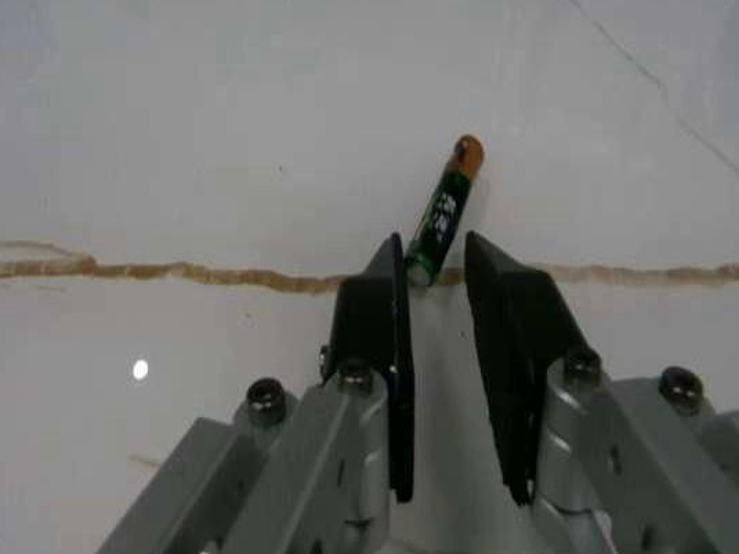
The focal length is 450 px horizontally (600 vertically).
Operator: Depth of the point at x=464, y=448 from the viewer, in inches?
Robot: 4.3 inches.
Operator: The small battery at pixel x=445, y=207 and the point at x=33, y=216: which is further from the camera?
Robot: The point at x=33, y=216.
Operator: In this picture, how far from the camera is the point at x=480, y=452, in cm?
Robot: 10.8 centimeters.
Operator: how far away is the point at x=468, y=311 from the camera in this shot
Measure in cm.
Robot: 12.2 centimeters.
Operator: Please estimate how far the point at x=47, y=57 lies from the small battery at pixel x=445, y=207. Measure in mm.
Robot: 175 millimeters.
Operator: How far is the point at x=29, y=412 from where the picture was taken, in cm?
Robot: 11.7 centimeters.
